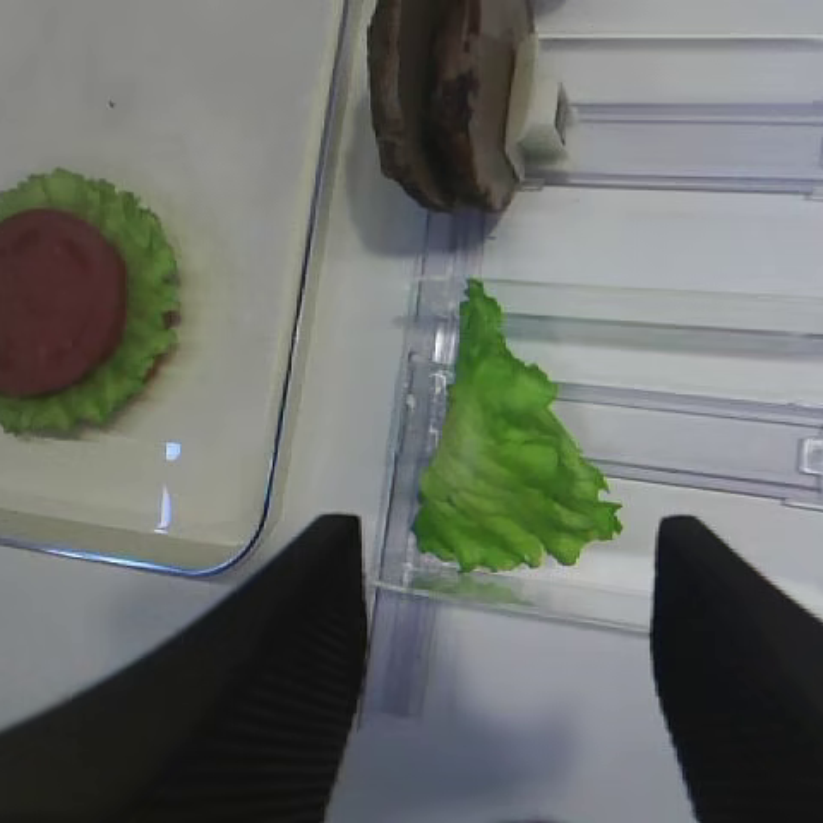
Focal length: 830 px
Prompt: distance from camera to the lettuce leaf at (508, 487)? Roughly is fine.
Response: 274 mm

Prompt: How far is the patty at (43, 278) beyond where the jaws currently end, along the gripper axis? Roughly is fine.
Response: 246 mm

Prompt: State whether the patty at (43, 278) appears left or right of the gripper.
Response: left

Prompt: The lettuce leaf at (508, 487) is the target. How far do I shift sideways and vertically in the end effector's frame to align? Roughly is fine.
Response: left by 1 mm; down by 64 mm

